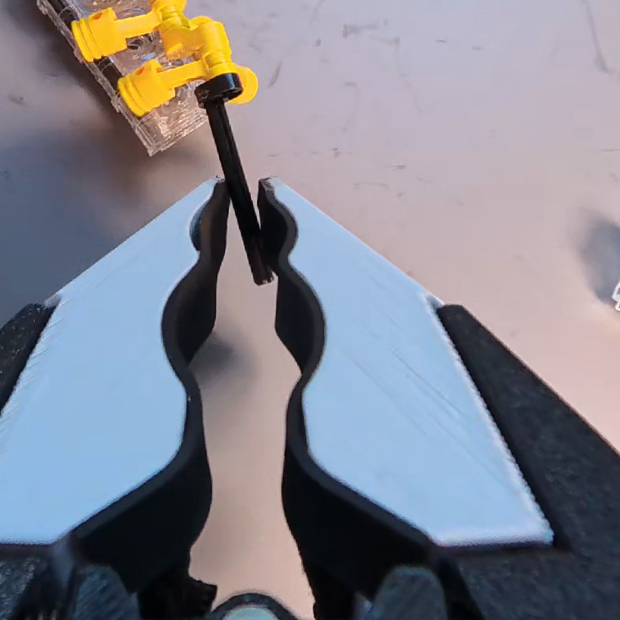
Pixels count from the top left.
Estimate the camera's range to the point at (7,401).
About 77 mm
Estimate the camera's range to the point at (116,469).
About 71 mm
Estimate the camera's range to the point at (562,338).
About 194 mm
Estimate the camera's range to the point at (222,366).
About 162 mm
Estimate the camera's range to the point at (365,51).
About 180 mm
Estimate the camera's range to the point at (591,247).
About 199 mm
